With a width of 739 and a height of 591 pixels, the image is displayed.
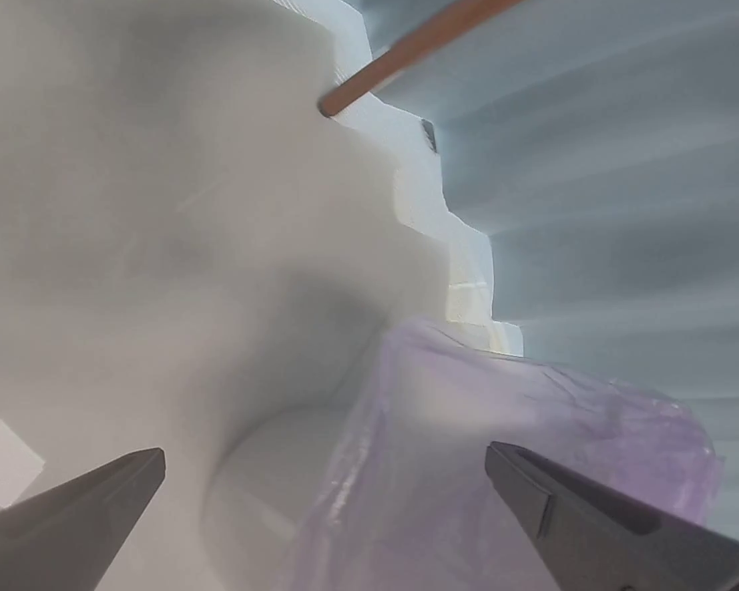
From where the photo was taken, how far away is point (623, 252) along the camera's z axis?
1.347ft

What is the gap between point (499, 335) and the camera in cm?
60.3

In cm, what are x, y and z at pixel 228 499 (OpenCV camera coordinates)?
(-9.8, 15.1, 21.7)

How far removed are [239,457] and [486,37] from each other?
419 millimetres

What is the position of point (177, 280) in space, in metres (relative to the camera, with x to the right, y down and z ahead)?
(-0.130, -0.010, 0.213)

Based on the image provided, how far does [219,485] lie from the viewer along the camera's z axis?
21.8 centimetres

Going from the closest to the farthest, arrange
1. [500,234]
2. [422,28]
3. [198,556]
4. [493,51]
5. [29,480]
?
[29,480] < [198,556] < [422,28] < [493,51] < [500,234]

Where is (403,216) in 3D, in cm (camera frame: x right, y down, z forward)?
(4.2, -9.6, 41.5)

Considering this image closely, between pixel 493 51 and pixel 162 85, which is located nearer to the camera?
pixel 162 85

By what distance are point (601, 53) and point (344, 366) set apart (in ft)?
1.43

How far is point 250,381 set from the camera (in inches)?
9.80

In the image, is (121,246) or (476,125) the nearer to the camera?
(121,246)

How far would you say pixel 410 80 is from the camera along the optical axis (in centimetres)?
33.4

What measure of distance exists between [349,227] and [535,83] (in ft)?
0.96

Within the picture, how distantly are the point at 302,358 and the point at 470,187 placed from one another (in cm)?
29.3

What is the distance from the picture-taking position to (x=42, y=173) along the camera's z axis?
146mm

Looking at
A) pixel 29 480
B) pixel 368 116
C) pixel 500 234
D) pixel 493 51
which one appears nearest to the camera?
pixel 29 480

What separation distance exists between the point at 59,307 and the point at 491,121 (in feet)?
1.58

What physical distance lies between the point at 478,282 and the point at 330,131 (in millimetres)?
337

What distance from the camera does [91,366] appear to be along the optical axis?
0.540ft

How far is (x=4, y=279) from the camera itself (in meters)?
0.13

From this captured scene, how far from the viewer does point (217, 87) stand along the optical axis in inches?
9.60

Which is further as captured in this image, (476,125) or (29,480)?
(476,125)
